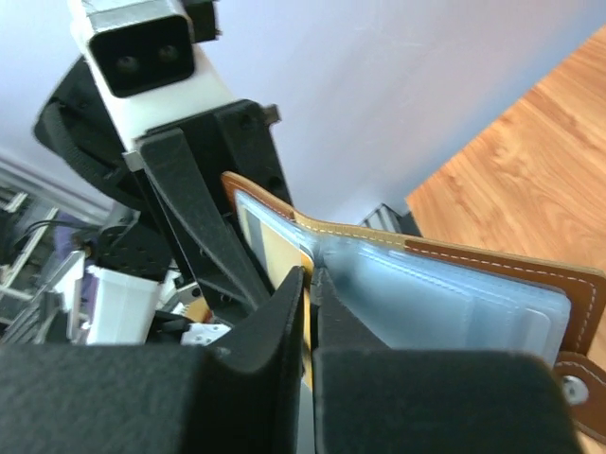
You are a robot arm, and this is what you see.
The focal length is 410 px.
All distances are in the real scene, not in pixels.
### Distance from pixel (412, 155) to pixel (103, 107)? A rough figure will do.
Close to 54 cm.

### How far does pixel (397, 85) lie from the point of view of this shot? A rough figure will do.
I'd say 61 cm.

### From where this photo was taken, how far away is pixel (244, 314)? A rough figure will do.
Pixel (244, 314) sits about 21 cm away.

### Give me the depth of pixel (119, 75). A rough figure will do.
I'd estimate 18 cm.

### Please report the distance between the lens and pixel (412, 155). A rough figure will do.
Roughly 69 cm from the viewpoint.

